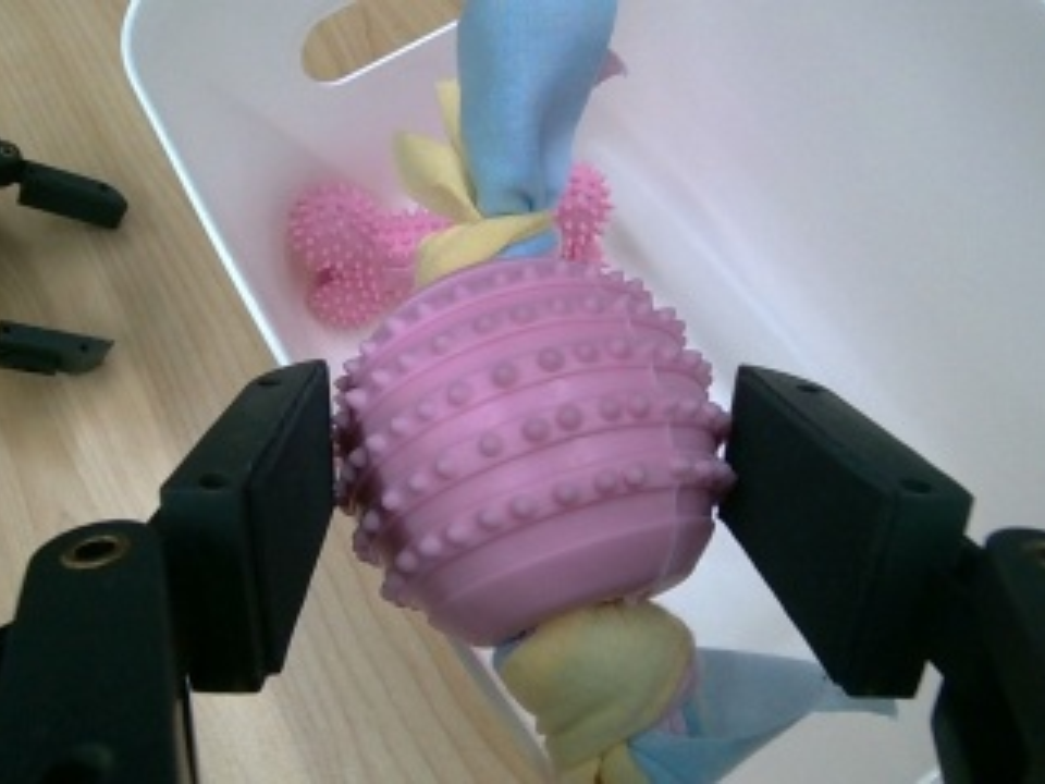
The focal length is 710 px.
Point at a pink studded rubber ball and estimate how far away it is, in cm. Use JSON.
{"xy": [527, 423], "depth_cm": 8.3}
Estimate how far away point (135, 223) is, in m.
0.323
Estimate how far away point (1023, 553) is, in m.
0.066
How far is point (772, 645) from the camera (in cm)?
24.5
